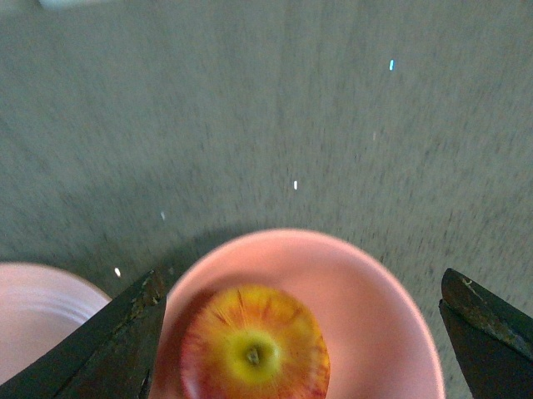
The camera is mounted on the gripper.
Question: To point my fingers straight at the bowl at 376,307, up or down in my image? Reply in plain English.
Answer: In the wrist camera frame, the gripper points at the bowl at 376,307 by going down.

Question: Give the fingertip-relative position of the plate at 32,312, gripper frame. I need it in centimeters. Reply in plain English.
Answer: The TCP reaches the plate at 32,312 after a tool-frame translation of 14.5 cm left, 8.2 cm down and 5.8 cm forward.

Question: find the forward offset of the bowl at 376,307 from the fingertips along the gripper's pointing direction
I need it in centimeters. Reply in plain English.
Answer: The forward offset of the bowl at 376,307 from the gripper's fingertips along the gripper's pointing direction is 4.4 cm.

Question: The bowl at 376,307 - right of the hand or not? True or false?
Answer: True

Question: From the wrist camera, does the apple at 255,353 show up left or right of the gripper? Reply in plain English.
Answer: To bring the tool in line with the apple at 255,353, nudge it left.

Question: To aim straight at the apple at 255,353, how far up or down in the gripper's frame should the gripper travel? I need it in centimeters. Reply in plain English.
Answer: The up/down offset of the apple at 255,353 from the tool axis, in the gripper's frame, is 5.5 cm down.

